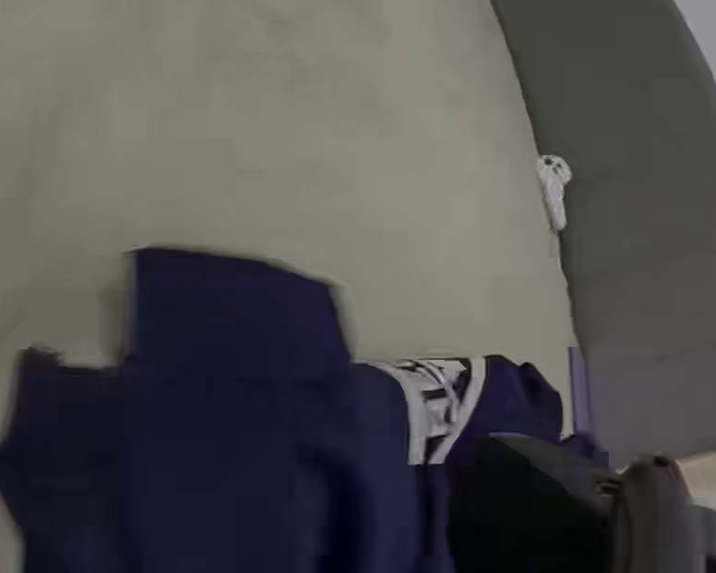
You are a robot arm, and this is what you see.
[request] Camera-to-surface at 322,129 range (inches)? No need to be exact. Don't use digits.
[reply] Twelve inches.
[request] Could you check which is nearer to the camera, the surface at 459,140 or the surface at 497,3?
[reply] The surface at 459,140.
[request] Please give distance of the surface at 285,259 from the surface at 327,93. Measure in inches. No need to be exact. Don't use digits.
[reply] Five inches.
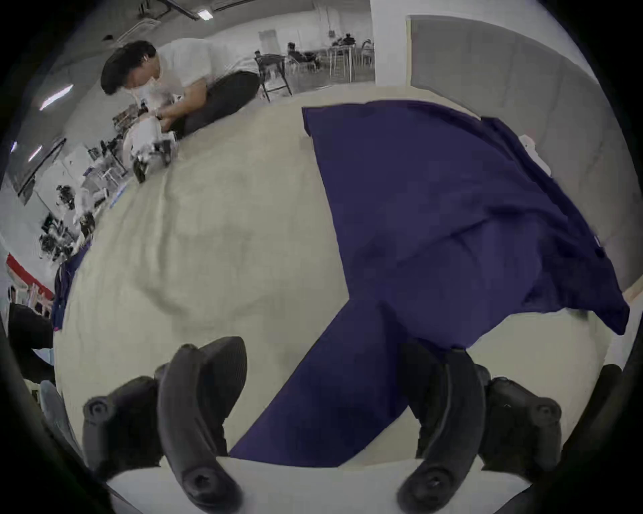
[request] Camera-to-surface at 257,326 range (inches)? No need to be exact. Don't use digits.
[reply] Six inches.
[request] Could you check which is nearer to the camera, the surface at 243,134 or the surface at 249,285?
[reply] The surface at 249,285.
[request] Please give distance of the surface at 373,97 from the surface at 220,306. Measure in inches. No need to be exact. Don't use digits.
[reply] Twenty-six inches.
